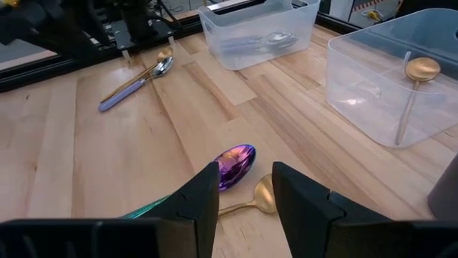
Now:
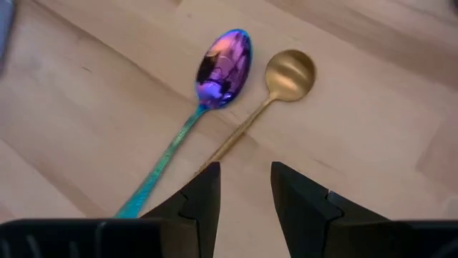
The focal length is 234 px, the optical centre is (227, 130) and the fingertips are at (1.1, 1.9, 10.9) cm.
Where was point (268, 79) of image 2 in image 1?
[257, 189]
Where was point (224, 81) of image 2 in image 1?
[226, 173]
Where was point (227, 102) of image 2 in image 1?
[225, 188]
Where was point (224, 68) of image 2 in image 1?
[228, 164]
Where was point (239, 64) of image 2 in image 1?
[239, 165]
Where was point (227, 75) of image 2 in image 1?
[229, 170]
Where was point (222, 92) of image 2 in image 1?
[222, 179]
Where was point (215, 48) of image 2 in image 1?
[230, 150]
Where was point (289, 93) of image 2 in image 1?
[266, 205]
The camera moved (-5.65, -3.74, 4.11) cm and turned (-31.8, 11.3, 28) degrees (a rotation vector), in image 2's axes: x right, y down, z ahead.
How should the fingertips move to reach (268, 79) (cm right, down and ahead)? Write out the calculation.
Match in image 1: (257, 189)
Lens distortion: small
With the camera's turn undone = (257, 189) rotated by (31.8, -11.3, -28) degrees = (204, 50)
Disparity in x = 204 − 268 = -64 px
Pixels from centre = 204 − 227 = -23 px
Depth = (focal length × move right − pixels from centre × move ahead) ÷ disparity = (234 × (-5.65) − (-23) × 4.11) ÷ (-64) = (-1322.1 − (-94.53)) ÷ (-64) = -1227.57 ÷ (-64) = 19.2 cm
Right of the camera = (x − centre x) × depth ÷ focal length = (268 − 227) × 19.2 ÷ 234 = 3.4 cm
Down from the camera = (y − centre y) × depth ÷ focal length = (79 − 130) × 19.2 ÷ 234 = -4.2 cm
From the fingertips = (right, down, depth) − fingertips = (3.4, -4.2, 19.2) − (1.1, 1.9, 10.9) = (2.3, -6.1, 8.3) cm
Would the fingertips close on that exact spot? no
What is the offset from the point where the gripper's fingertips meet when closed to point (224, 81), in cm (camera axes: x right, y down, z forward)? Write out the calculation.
Match in image 1: (226, 173)
Lens distortion: small
With the camera's turn undone = (226, 173) rotated by (31.8, -11.3, -28) degrees = (167, 50)
Disparity in x = 167 − 224 = -57 px
Pixels from centre = 167 − 227 = -60 px
Depth = (focal length × move right − pixels from centre × move ahead) ÷ disparity = (234 × (-5.65) − (-60) × 4.11) ÷ (-57) = (-1322.1 − (-246.6)) ÷ (-57) = -1075.5 ÷ (-57) = 18.9 cm
Right of the camera = (x − centre x) × depth ÷ focal length = (224 − 227) × 18.9 ÷ 234 = -0.2 cm
Down from the camera = (y − centre y) × depth ÷ focal length = (81 − 130) × 18.9 ÷ 234 = -4.0 cm
From the fingertips = (right, down, depth) − fingertips = (-0.2, -4.0, 18.9) − (1.1, 1.9, 10.9) = (-1.3, -5.9, 8.0) cm
Would the fingertips close on that exact spot? no
